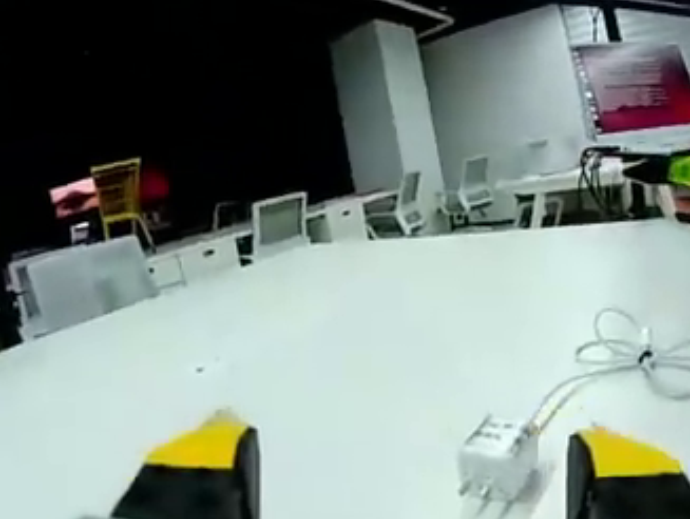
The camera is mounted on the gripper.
Question: Estimate the camera's range to the spot at (585,252). Reply in plain English.
Answer: 637 millimetres from the camera.

Question: At what distance from the camera does the spot at (233,220) appear? Reply in plain English.
Answer: The spot at (233,220) sits about 4192 millimetres away.

Question: Estimate, in the real 3D scene, the distance from the spot at (233,220) to the spot at (412,382). Reply in plain English.
Answer: Just about 4003 millimetres.

Question: How far does the spot at (273,353) lie from the point of view of this shot? Reply in plain English.
Answer: Roughly 534 millimetres.

Question: Which one's further back, the spot at (507,133) or the spot at (148,171)? Reply in plain English.
Answer: The spot at (507,133) sits farther back.

